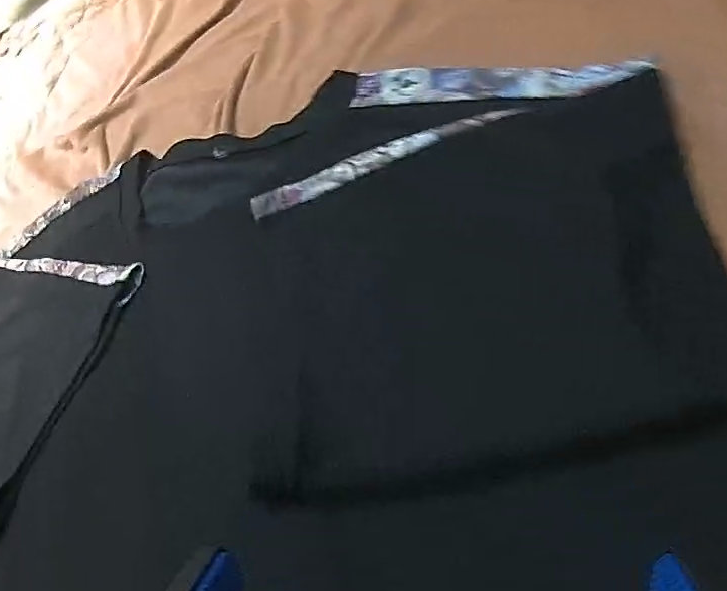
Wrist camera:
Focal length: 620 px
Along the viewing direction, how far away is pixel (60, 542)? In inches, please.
9.0
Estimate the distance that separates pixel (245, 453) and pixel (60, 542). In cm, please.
9.5
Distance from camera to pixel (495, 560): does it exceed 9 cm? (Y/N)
Y.
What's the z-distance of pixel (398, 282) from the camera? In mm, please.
242
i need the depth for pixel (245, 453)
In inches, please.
8.6
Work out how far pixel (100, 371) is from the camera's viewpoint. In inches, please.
10.9
